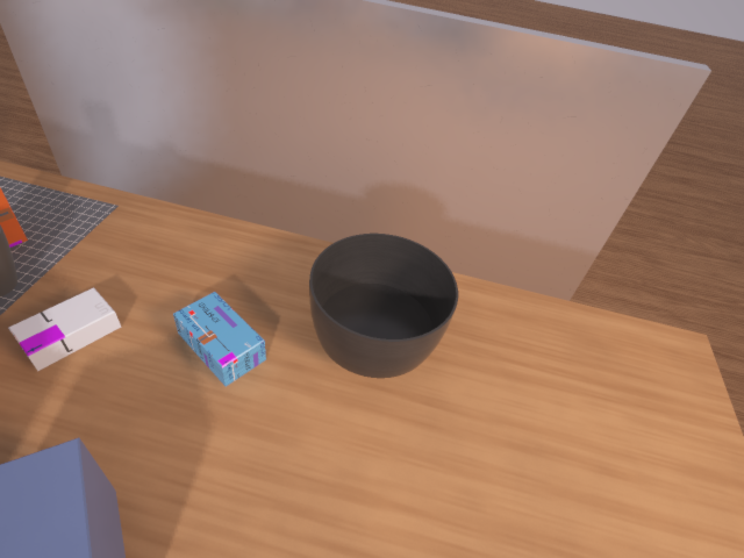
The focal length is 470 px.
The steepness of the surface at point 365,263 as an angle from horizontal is 82°.
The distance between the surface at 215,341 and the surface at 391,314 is 0.14 meters.
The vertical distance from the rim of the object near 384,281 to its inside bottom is 0.05 meters.
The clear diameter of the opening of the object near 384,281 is 0.10 meters.
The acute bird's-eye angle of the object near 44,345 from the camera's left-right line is 47°.
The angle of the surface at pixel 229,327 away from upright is 90°.
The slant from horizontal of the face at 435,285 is 84°.
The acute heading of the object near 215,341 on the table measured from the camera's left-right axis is 44°.
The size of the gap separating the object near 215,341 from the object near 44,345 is 0.04 meters.
